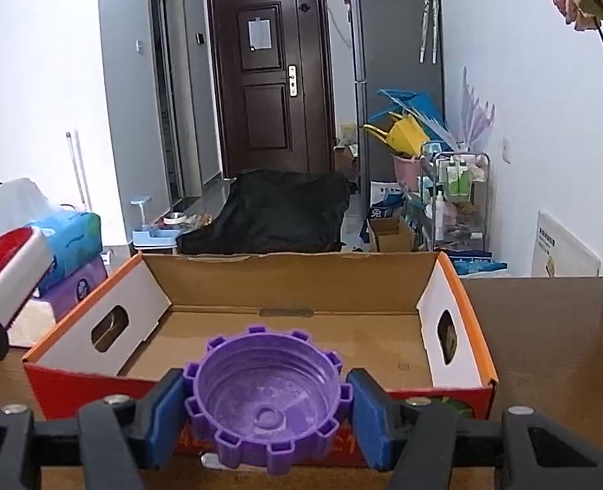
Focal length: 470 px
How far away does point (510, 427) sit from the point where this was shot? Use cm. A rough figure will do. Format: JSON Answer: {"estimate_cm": 8}
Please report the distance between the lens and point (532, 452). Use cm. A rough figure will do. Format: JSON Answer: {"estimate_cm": 7}
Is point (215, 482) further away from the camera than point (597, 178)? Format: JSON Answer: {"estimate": false}
